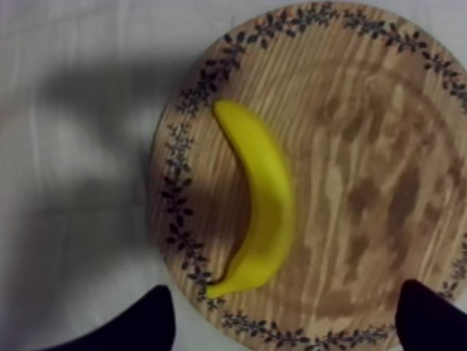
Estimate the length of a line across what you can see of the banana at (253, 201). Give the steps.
True size ~ 15.2 cm
Edges: (250, 288), (256, 115)
Apparent size = sqrt((256 - 250)**2 + (288 - 115)**2) = 173 px
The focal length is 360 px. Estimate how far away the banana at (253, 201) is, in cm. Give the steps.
Depth = focal length * true size / apparent size = 360 * 15.2 / 173 = 31.6 cm
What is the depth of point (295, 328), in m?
0.335
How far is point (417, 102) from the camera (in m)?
0.330
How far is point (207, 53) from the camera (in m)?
0.298
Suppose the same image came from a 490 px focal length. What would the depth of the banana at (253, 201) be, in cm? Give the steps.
Depth = focal length * true size / apparent size = 490 * 15.2 / 173 = 43.1 cm
